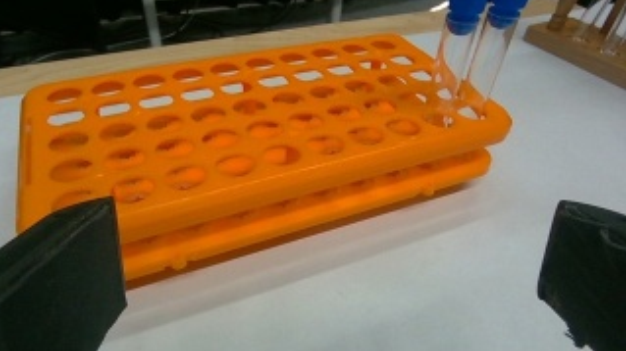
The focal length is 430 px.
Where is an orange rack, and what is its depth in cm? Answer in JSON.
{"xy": [242, 148], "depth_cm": 20.2}
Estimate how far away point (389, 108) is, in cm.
23.8
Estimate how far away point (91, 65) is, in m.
0.399
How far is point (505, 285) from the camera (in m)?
0.208
